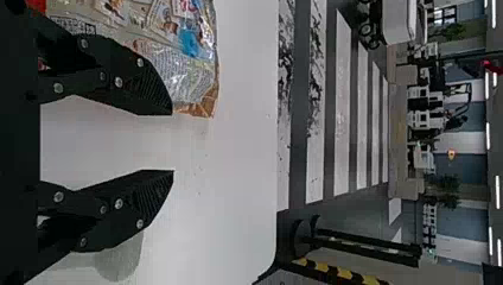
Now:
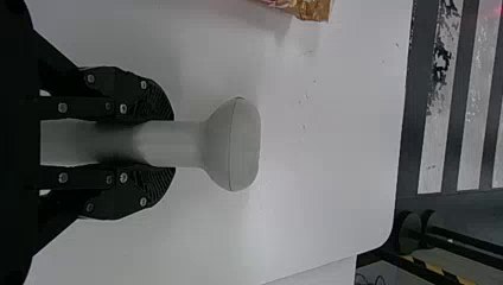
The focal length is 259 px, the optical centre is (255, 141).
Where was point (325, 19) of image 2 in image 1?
[211, 116]
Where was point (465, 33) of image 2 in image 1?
[329, 71]
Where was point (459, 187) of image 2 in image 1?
[335, 192]
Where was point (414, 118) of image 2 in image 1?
[298, 140]
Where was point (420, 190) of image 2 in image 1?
[307, 200]
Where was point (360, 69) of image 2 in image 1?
[242, 138]
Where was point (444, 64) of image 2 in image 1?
[317, 95]
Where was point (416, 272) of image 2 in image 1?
[307, 274]
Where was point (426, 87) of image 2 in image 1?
[306, 115]
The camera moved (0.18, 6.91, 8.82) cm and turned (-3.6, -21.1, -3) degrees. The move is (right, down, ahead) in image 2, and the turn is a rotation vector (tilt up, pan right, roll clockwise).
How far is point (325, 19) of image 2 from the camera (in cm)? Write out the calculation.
In image 1: (211, 116)
Lens distortion: small
Without the rotation = (211, 116) rotated by (3.6, 21.1, 3) degrees = (309, 99)
Disparity in y = 99 - 19 = 80 px
Pixels from centre = 99 - 141 = -42 px
Depth = (focal length * move down - pixels from centre * move ahead) / disparity = (259 * 6.91 - (-42) * 8.82) / 80 = (1789.69 - (-370.44)) / 80 = 2160.13 / 80 = 27.0 cm
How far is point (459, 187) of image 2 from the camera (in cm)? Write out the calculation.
In image 1: (335, 192)
Lens distortion: small
Without the rotation = (335, 192) rotated by (3.6, 21.1, 3) degrees = (454, 192)
Disparity in x = 454 - 459 = -5 px, too small to triangulate
Estimated depth: about 242.2 cm
